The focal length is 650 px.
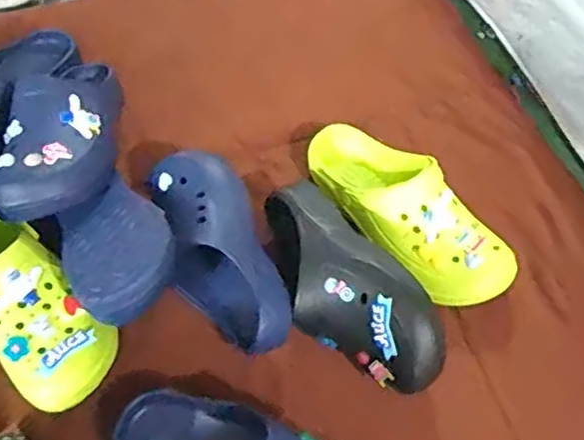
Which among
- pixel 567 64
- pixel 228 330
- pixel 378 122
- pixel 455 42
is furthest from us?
pixel 567 64

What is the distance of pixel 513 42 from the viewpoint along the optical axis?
45.63 inches

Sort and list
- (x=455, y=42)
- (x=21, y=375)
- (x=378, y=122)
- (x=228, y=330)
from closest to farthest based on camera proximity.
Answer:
(x=21, y=375) → (x=228, y=330) → (x=378, y=122) → (x=455, y=42)

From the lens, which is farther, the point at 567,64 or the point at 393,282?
the point at 567,64

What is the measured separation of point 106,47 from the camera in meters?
0.936

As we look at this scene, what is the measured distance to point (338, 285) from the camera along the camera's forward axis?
26.03 inches

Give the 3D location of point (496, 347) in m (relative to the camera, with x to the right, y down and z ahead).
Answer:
(0.235, 0.146, 0.742)

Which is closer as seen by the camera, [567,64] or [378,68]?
[378,68]

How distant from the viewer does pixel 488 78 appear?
3.259 ft

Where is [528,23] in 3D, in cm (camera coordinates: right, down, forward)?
(43.4, -35.9, 119.9)

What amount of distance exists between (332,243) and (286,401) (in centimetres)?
18.8

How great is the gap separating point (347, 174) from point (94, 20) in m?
0.441

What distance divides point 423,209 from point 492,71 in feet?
1.249

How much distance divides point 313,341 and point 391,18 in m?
0.552

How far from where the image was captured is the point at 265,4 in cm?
99.2

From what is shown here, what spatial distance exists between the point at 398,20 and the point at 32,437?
76.8 cm

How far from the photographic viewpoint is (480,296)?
73.0 cm

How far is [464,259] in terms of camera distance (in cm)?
72.8

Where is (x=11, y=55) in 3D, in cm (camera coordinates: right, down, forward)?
(-39.3, -23.0, 93.7)

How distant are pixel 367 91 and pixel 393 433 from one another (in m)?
0.488

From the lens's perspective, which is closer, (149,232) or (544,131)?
(149,232)

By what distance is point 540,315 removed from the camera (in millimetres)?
774

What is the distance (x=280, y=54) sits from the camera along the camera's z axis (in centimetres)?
96.1
